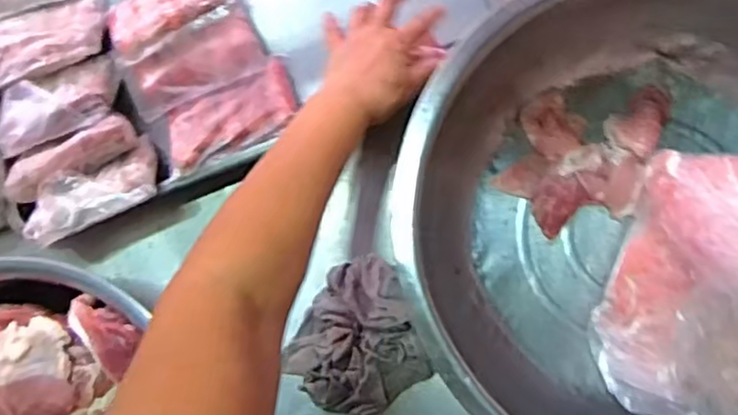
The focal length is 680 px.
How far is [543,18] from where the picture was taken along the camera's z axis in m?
0.59

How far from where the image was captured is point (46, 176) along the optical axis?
0.67 meters

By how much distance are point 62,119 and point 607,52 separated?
548 millimetres

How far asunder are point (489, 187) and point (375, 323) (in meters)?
0.18

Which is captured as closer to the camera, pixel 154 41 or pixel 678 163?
pixel 678 163

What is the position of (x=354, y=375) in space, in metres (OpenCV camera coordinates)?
(-0.013, 0.164, 0.658)

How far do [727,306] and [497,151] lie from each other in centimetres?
26.7

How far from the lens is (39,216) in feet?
2.17

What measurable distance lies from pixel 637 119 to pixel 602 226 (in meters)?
0.11

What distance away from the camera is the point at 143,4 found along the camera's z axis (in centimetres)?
70.1

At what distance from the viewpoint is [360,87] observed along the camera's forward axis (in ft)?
1.89

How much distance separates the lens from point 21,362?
590mm

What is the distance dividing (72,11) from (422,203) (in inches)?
17.13

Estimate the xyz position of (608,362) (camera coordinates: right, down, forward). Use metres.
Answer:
(0.207, 0.134, 0.570)

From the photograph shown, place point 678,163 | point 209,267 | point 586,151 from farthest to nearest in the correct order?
1. point 586,151
2. point 678,163
3. point 209,267

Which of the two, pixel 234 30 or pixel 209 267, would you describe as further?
pixel 234 30

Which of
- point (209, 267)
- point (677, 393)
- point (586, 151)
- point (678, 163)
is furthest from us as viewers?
point (586, 151)

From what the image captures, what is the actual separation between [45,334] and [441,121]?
39.5 cm

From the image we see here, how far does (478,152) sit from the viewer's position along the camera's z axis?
0.65 m

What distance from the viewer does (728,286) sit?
476 millimetres

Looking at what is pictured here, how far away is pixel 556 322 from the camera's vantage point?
2.159 ft

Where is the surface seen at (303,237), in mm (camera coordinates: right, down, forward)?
(-46, 22, 486)

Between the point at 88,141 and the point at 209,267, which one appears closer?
the point at 209,267
